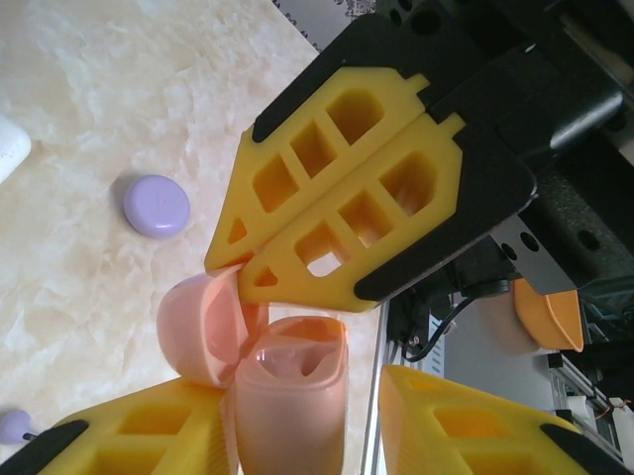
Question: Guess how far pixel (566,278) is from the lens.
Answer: Pixel (566,278) sits 10.5 cm from the camera.

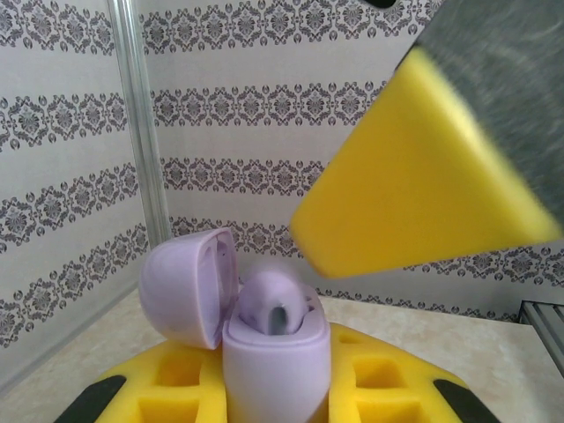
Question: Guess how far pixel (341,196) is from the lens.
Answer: Pixel (341,196) sits 6.2 cm from the camera.

